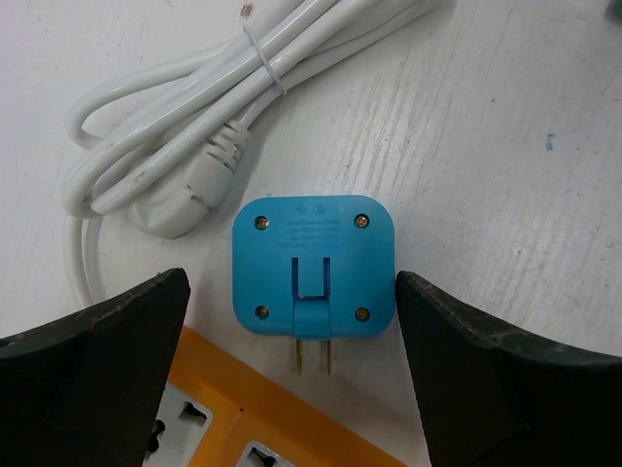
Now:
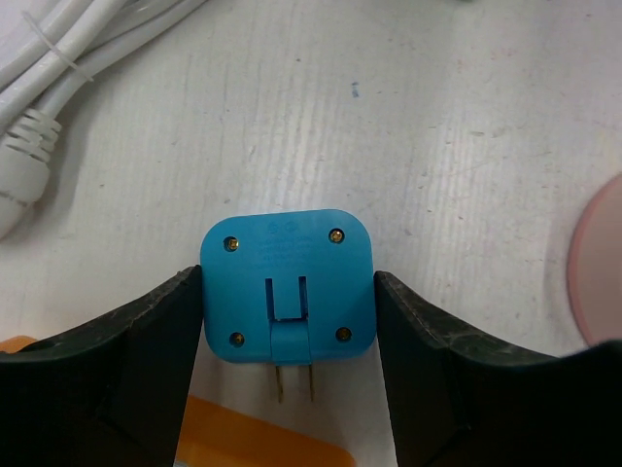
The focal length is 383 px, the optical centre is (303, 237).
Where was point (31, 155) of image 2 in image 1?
[224, 163]
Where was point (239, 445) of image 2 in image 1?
out of view
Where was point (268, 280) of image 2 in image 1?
moved
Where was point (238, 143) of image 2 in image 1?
[413, 177]
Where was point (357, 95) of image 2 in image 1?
[550, 148]
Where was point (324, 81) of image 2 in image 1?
[517, 127]
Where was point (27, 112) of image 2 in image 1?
[229, 122]
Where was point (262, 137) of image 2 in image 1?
[439, 175]
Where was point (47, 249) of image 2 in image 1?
[207, 245]
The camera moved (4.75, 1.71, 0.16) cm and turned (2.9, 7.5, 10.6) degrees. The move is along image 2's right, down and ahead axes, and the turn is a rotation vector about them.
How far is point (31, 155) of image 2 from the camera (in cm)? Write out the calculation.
Same point in image 1: (224, 163)
Lens distortion: small
With the camera's turn undone = (224, 163) rotated by (-2.9, -7.5, -10.6) degrees = (160, 201)
Parallax in x = 160 - 31 = 129 px
Pixels from centre = 160 - 303 = -143 px
Depth = (focal length * move right - pixels from centre * move ahead) / parallax = (383 * 4.75 - (-143) * 0.16) / 129 = (1819.25 - (-22.88)) / 129 = 1842.13 / 129 = 14.3 cm
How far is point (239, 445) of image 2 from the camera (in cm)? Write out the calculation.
Same point in image 1: out of view, so can't triangulate
Depth by eye ~ 13.4 cm
